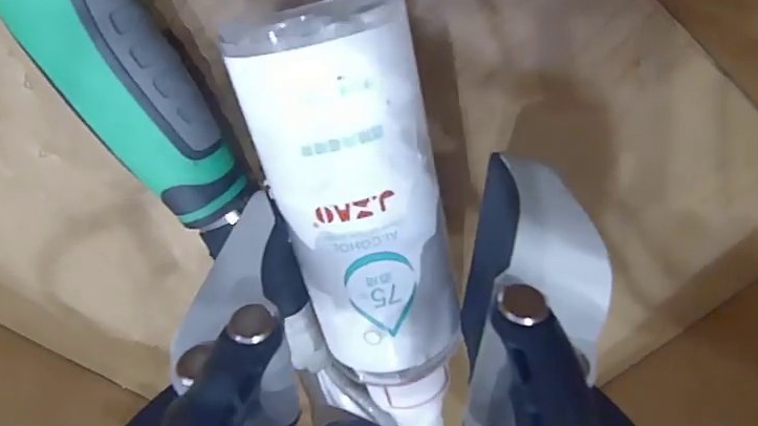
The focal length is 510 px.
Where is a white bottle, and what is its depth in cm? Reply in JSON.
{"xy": [326, 85], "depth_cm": 9.2}
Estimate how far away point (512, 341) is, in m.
0.082
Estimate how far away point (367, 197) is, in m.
0.103
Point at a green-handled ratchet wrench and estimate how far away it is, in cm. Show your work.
Pixel: (93, 39)
Opposite edges: (59, 93), (152, 20)
Apparent span = sqrt((152 - 59)^2 + (93 - 20)^2) = 118 px
True span: about 2.7 cm
Depth = focal length * true span / apparent span = 510 * 2.7 / 118 = 11.7 cm
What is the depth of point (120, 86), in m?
0.118
